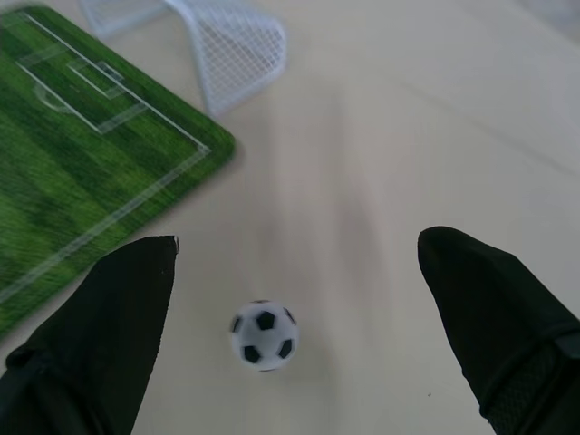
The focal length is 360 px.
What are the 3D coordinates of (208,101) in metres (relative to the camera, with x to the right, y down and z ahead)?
(-0.043, -0.065, 0.203)

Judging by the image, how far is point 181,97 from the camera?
204mm

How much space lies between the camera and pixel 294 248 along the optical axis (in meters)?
0.154

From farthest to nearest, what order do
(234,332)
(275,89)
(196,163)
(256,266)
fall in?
1. (275,89)
2. (196,163)
3. (256,266)
4. (234,332)

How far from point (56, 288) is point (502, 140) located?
0.230 meters

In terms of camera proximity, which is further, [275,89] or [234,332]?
[275,89]

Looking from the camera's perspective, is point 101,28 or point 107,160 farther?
point 101,28

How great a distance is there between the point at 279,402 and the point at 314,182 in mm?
99

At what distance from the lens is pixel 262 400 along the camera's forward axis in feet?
0.379

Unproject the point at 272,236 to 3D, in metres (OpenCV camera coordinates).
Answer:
(-0.006, 0.009, 0.157)

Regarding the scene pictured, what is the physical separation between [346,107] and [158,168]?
0.110 m

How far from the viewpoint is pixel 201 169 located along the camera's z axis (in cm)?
17.4

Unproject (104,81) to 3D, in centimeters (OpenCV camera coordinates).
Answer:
(-10.5, -7.9, 20.6)

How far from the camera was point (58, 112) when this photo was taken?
19.0cm

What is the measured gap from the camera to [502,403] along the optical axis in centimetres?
6.6

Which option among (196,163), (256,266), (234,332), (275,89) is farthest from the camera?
(275,89)

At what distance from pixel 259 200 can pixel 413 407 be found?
102mm

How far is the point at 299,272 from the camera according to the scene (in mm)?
147

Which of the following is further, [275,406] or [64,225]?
[64,225]

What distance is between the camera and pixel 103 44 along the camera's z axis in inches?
8.95

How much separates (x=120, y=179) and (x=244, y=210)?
6.1 centimetres

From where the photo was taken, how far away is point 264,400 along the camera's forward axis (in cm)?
11.6

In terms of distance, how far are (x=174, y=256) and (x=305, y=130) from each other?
0.119 m
